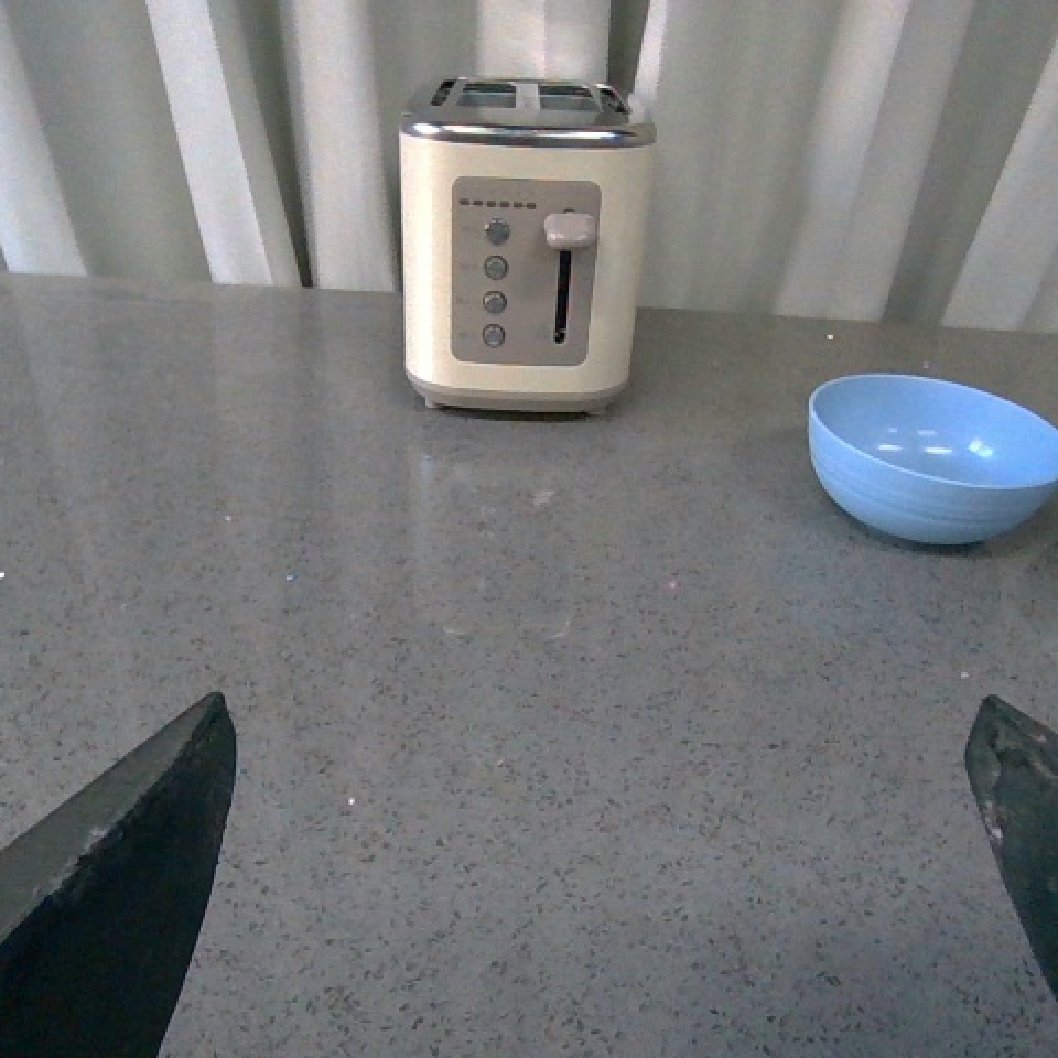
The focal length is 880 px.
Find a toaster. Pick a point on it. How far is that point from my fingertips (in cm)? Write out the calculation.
Where the fingertips would meet: at (588, 727), depth ≈ 10.2 cm
Toaster: at (523, 175), depth ≈ 48.8 cm
Ahead = object depth - fingertip depth = 48.8 - 10.2 = 38.6 cm
Right of the fingertips ≈ -0.2 cm
Down from the fingertips ≈ -22.5 cm
Distance = √(ahead² + right² + down²) = √(38.6² + (-0.2)² + (-22.5)²) = 44.7 cm
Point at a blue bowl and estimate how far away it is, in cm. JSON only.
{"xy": [940, 490], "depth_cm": 42.0}
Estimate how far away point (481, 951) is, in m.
0.263
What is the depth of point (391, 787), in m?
0.316
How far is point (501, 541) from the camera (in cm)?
46.1
